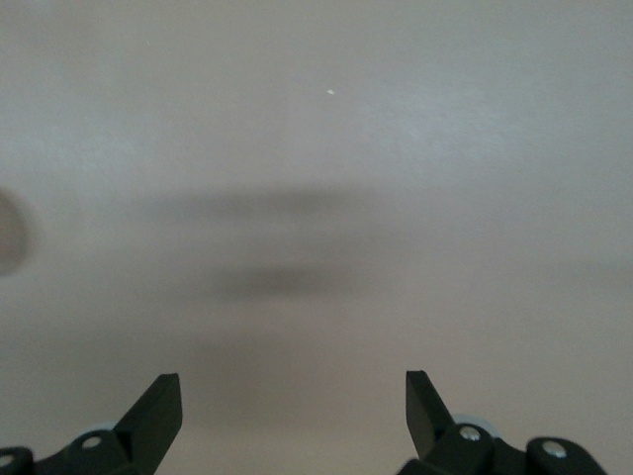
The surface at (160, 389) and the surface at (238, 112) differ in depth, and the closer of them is the surface at (160, 389).
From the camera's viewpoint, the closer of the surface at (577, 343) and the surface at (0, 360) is the surface at (577, 343).
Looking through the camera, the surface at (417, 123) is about 41 cm away.
